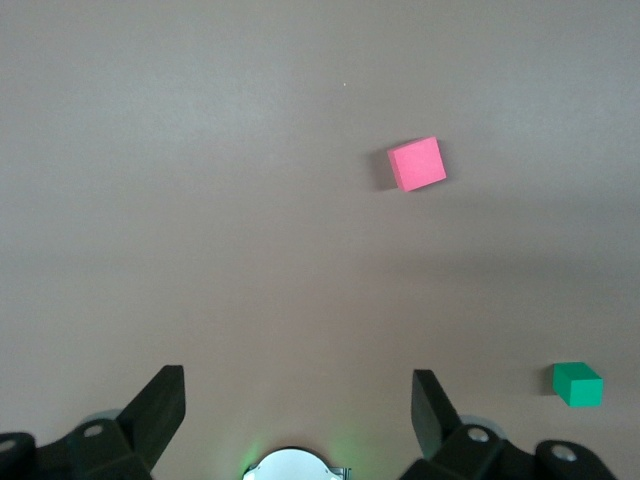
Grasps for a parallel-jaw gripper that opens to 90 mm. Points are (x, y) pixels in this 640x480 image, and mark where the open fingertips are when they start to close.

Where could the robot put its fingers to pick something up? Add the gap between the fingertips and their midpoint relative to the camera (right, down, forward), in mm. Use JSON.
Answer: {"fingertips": [[387, 172], [442, 154]], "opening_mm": 82, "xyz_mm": [133, -116, 559]}

